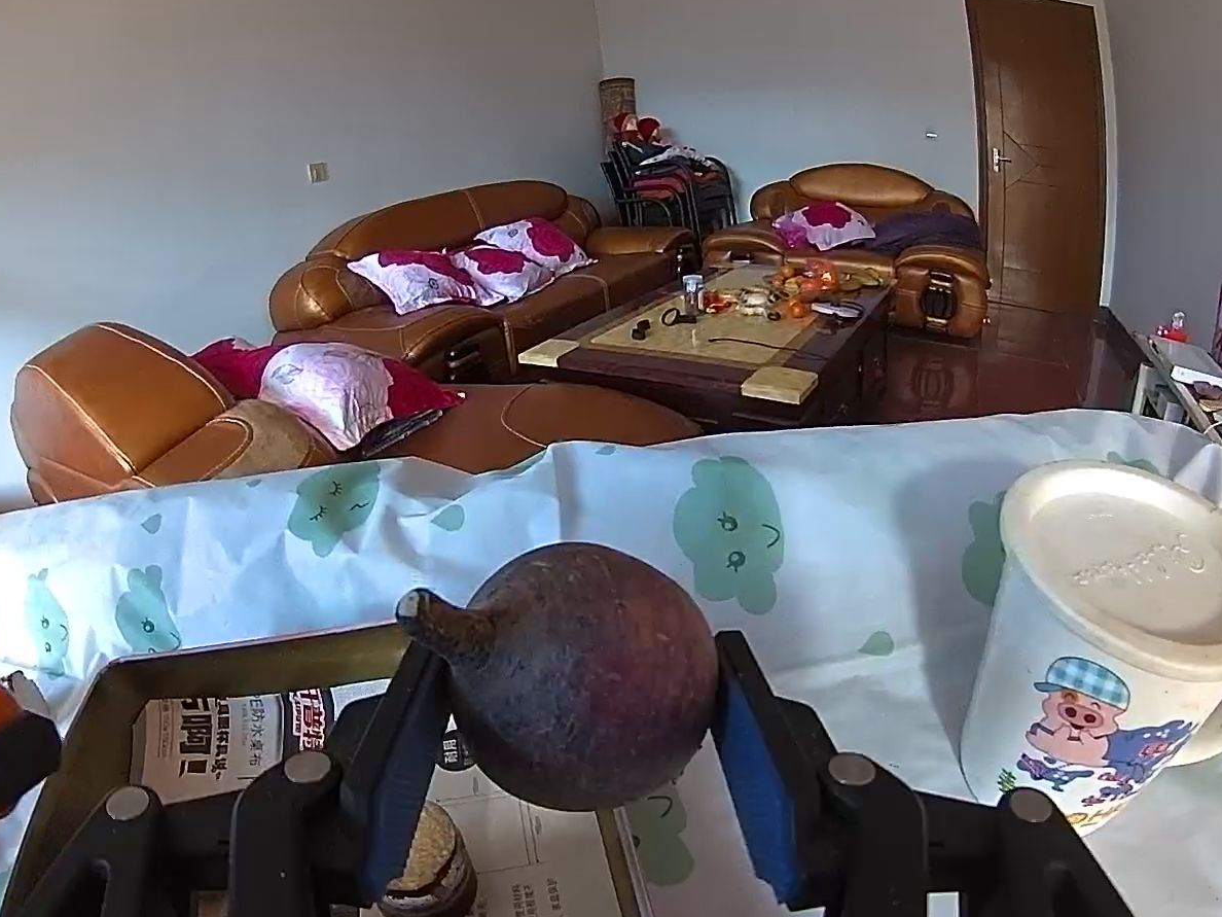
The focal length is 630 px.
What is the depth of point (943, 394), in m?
2.392
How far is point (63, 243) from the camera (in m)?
1.600
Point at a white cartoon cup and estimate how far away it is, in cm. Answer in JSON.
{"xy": [1055, 714], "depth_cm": 12.2}
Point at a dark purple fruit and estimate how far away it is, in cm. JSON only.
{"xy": [580, 658], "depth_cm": 9.5}
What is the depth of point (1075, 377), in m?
2.344
